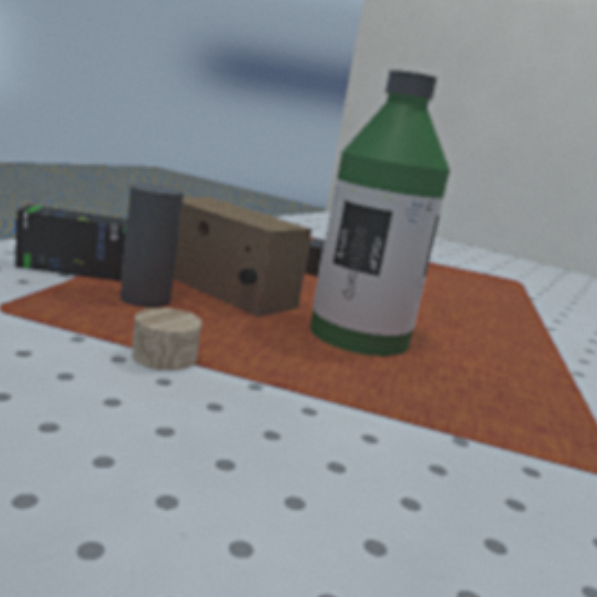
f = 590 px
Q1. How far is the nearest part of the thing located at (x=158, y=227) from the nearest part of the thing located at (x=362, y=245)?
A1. about 9.7 cm

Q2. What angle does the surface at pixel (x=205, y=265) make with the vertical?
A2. about 0 degrees

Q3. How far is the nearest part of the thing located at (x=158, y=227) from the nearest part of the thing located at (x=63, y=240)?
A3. about 1.7 cm

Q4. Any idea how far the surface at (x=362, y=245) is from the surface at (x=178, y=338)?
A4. about 12.6 cm

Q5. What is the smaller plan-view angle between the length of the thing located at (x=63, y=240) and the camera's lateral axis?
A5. about 5 degrees

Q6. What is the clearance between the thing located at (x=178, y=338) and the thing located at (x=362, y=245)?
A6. about 9.2 cm

